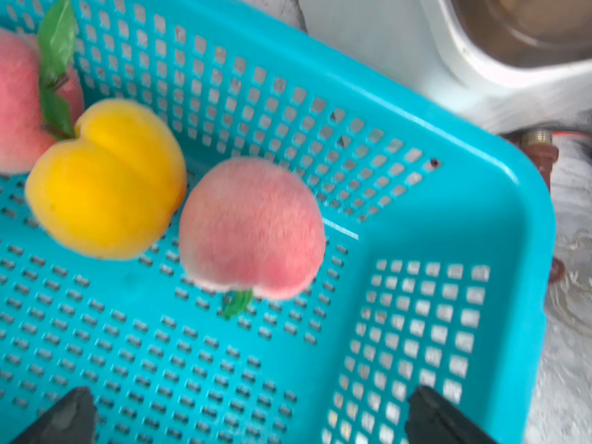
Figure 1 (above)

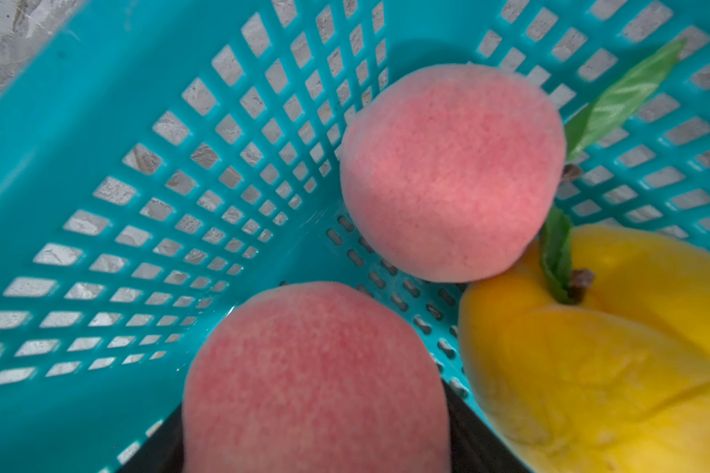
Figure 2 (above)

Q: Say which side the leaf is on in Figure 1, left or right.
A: left
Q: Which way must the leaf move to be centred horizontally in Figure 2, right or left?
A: left
